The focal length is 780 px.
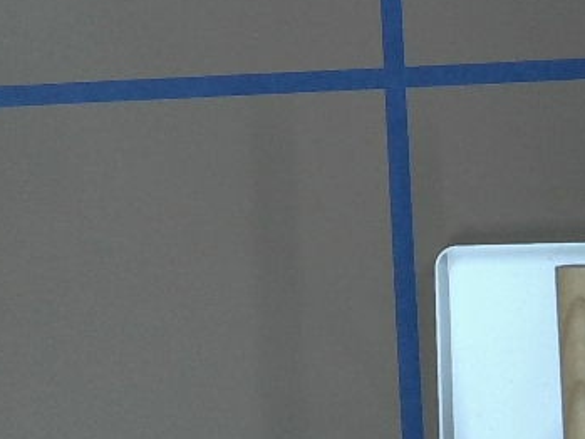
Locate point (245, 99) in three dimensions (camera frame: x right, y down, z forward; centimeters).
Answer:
(-2.2, -5.7, 37.1)

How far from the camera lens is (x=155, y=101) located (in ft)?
1.234

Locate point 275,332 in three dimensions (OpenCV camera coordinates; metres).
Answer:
(-0.007, 0.053, 0.372)

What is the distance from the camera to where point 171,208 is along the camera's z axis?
1.235 feet

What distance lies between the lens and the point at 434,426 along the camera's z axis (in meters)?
0.365

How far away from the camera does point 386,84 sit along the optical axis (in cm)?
36.4

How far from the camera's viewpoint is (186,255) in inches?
14.80

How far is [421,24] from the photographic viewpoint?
361mm

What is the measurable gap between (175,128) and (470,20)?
0.149 metres

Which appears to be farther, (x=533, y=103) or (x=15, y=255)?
(x=15, y=255)

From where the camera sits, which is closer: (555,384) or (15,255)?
(555,384)

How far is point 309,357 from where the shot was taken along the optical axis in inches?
14.60

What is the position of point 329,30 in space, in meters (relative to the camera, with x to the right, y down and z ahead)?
(0.017, -0.090, 0.366)

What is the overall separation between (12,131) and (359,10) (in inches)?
6.85

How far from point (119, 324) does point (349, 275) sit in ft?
0.360

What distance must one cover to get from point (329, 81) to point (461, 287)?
11.5 centimetres

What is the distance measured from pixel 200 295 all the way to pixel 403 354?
0.099 meters

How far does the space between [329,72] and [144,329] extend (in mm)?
148

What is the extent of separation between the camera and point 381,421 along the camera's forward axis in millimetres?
368

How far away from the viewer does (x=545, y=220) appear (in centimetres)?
35.7
